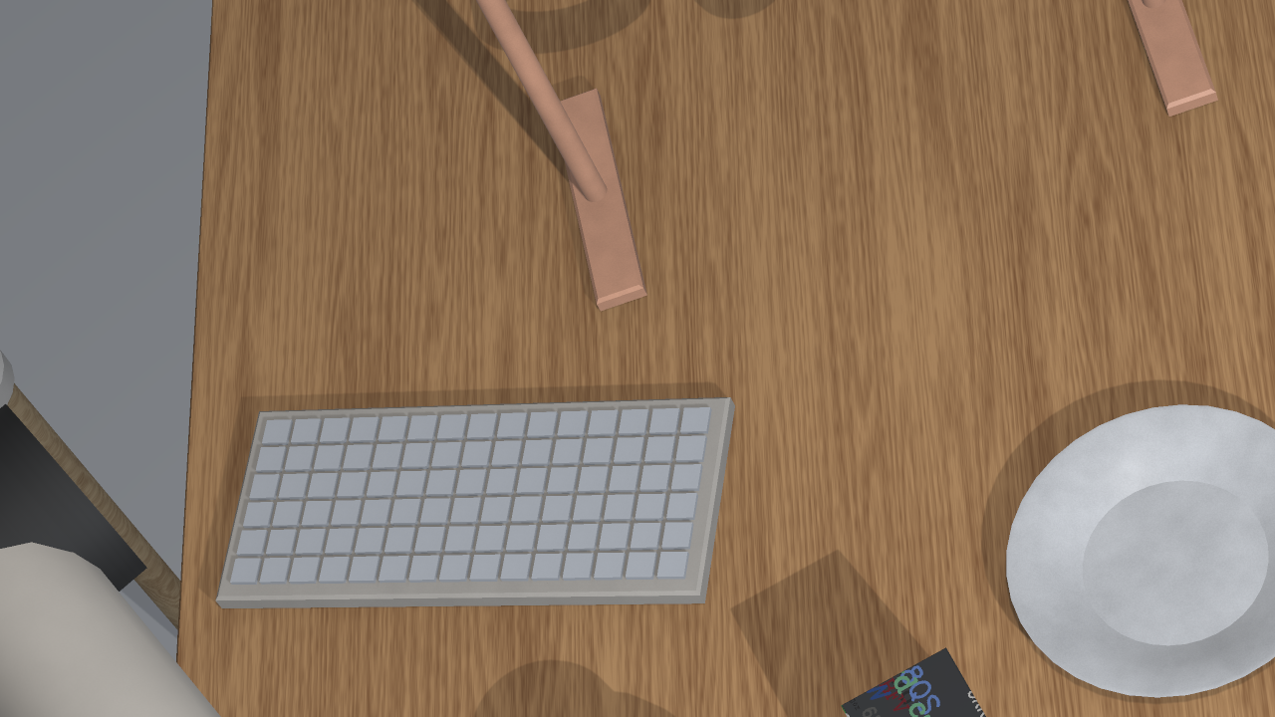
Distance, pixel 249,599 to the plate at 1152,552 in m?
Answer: 0.53
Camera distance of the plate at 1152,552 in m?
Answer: 1.96
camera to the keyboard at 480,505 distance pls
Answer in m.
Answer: 2.10
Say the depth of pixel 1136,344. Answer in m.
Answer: 2.04
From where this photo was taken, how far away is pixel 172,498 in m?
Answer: 3.13
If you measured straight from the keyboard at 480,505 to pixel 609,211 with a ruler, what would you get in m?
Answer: 0.21
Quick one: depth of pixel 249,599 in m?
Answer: 2.12
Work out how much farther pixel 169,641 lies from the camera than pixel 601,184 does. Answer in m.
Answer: 0.86
